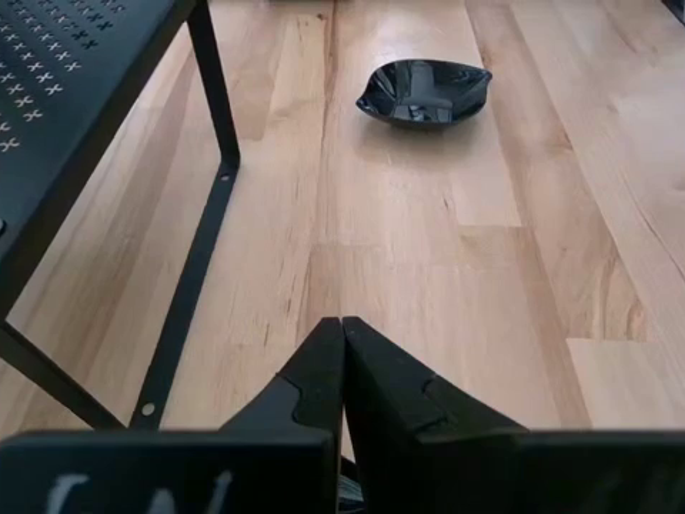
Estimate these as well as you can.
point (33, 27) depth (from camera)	19.3 cm
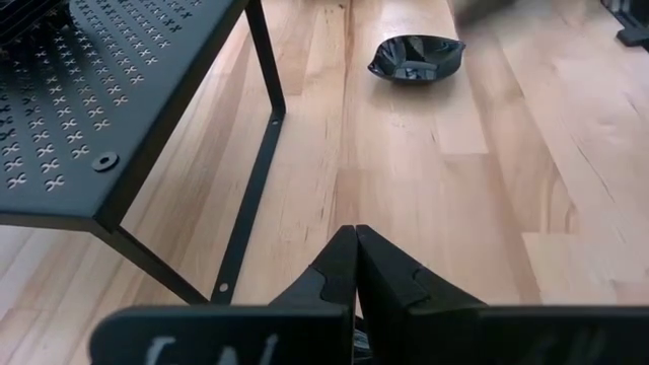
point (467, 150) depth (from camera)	29.6 cm
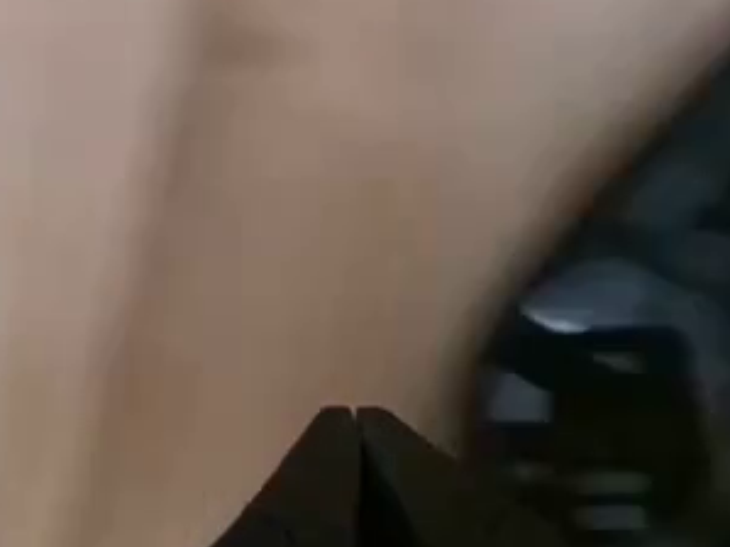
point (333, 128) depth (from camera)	11.3 cm
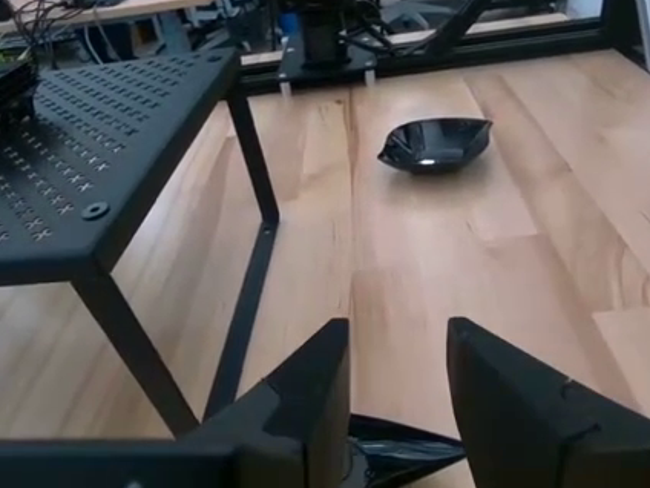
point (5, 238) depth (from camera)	18.0 cm
